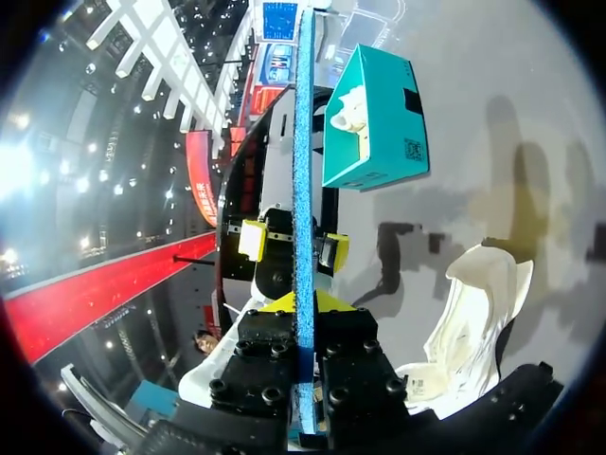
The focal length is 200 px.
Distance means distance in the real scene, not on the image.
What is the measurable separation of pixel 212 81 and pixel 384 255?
27.249 feet

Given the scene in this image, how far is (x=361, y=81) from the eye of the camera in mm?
457

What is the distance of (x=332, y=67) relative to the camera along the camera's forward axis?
4.040 m

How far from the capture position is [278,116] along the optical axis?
8.371ft

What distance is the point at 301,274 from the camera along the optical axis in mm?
71

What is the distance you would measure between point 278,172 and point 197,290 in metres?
5.490

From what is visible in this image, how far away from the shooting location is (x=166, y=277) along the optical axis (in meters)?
5.217

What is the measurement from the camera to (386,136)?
32.0 centimetres

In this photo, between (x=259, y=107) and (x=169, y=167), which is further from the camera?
(x=259, y=107)

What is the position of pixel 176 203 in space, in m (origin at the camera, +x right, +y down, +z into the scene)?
(-4.397, -0.499, 5.735)

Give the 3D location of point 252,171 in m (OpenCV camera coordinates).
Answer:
(-0.734, -0.629, 2.571)

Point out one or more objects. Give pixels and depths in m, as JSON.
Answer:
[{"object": "insole", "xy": [303, 161], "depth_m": 0.074}]

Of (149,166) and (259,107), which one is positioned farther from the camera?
(259,107)

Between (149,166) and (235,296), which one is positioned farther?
(149,166)

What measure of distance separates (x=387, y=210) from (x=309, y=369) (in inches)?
19.66

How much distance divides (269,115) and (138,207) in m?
4.749

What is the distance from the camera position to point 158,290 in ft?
15.862

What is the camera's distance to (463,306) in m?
0.173
